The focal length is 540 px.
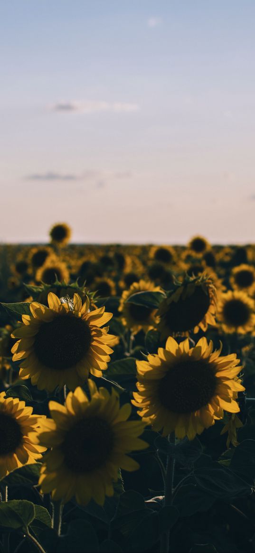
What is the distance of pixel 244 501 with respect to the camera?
4.07m

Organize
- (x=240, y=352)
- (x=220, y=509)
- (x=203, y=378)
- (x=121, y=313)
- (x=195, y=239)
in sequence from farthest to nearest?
(x=195, y=239) > (x=240, y=352) > (x=121, y=313) > (x=220, y=509) > (x=203, y=378)

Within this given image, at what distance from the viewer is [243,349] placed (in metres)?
7.22

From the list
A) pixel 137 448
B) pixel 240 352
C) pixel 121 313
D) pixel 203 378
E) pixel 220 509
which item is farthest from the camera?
pixel 240 352

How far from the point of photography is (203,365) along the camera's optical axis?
2336 mm

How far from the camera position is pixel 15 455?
237 centimetres

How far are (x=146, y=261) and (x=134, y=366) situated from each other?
1241 centimetres

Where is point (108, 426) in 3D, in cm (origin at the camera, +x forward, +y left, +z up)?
(197, 7, -55)

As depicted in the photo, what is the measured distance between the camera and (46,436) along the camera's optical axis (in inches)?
76.3

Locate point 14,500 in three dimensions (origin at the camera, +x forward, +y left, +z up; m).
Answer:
(2.29, 0.48, -0.95)

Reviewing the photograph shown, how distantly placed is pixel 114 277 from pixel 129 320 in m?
6.05

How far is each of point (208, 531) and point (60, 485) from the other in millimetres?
2239

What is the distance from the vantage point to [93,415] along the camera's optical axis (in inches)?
77.8

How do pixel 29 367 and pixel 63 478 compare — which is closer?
pixel 63 478

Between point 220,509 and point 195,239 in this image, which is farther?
point 195,239

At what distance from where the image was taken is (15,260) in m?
16.7

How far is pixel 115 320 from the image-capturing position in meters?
4.53

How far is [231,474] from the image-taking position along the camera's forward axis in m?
2.43

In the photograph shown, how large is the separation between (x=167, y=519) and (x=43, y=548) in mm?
533

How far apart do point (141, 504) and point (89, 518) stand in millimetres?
596

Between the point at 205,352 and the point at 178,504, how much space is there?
775 mm

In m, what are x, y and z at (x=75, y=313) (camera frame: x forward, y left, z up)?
(2.53, 0.24, -0.17)

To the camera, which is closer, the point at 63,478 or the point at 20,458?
the point at 63,478
